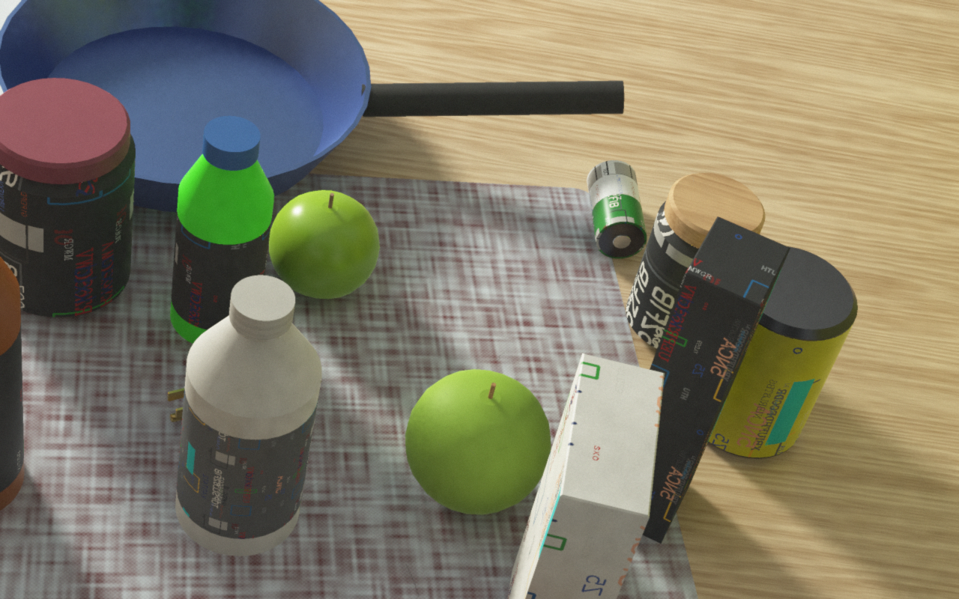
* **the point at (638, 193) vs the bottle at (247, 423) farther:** point at (638, 193)
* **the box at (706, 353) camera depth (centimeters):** 81.9
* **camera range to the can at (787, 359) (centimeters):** 91.2
